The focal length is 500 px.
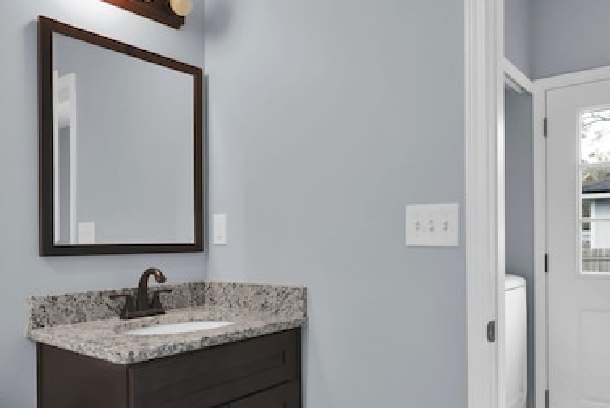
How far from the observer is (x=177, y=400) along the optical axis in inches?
50.6

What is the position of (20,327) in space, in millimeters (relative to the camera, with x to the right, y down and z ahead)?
(-827, 367, 1529)

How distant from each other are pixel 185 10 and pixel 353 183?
89 cm

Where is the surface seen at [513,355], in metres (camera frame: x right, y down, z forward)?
(1.07, 0.77, 2.41)

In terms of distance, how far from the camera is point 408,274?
1.46 metres

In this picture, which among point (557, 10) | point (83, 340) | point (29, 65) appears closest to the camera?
point (83, 340)

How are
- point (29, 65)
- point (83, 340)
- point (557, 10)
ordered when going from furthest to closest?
1. point (557, 10)
2. point (29, 65)
3. point (83, 340)

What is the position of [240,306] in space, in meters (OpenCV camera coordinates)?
(-0.24, 0.39, 1.89)

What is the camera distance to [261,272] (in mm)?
1841

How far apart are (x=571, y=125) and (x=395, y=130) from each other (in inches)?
62.1

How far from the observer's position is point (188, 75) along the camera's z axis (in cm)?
200

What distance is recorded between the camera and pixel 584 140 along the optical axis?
2542mm

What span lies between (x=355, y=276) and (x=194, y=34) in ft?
3.84

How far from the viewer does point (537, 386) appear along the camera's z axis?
260 cm

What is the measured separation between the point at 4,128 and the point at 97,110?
296mm

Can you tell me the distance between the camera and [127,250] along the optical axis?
1787 millimetres

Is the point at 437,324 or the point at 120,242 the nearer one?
the point at 437,324

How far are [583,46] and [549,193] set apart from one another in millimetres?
797

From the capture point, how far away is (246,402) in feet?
4.81

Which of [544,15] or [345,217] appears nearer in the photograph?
[345,217]

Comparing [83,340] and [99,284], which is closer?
[83,340]

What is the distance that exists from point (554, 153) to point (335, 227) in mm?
1634

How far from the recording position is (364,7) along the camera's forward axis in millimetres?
1607
